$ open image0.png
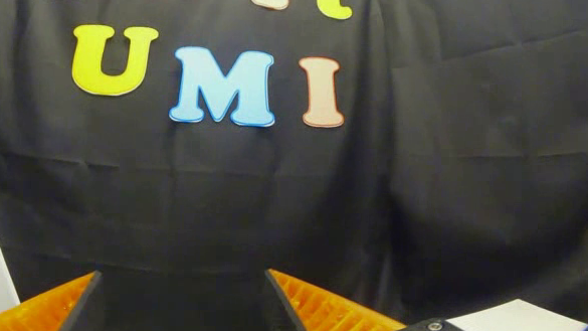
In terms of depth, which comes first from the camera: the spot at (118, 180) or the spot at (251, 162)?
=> spot at (118, 180)
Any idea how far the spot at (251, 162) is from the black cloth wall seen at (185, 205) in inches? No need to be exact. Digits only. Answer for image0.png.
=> 11
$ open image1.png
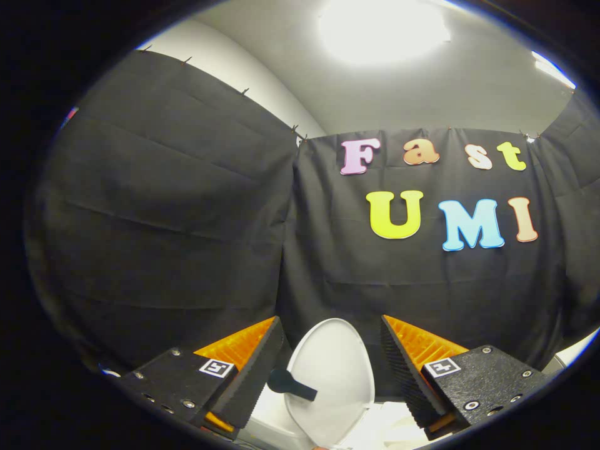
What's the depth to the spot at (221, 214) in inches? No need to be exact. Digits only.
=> 36
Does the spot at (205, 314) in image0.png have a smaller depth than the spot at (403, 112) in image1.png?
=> yes
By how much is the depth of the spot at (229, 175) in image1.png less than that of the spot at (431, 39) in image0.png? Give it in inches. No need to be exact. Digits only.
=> 8
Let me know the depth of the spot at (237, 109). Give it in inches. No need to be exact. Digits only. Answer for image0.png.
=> 45
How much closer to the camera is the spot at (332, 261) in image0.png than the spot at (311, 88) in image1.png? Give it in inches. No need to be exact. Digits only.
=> 39
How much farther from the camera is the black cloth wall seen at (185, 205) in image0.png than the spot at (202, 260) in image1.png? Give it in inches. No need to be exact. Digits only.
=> 10
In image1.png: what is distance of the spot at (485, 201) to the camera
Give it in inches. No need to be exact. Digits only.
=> 32
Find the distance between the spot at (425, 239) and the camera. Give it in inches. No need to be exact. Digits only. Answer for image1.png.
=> 36
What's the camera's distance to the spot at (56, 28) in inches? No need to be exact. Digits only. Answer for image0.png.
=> 35
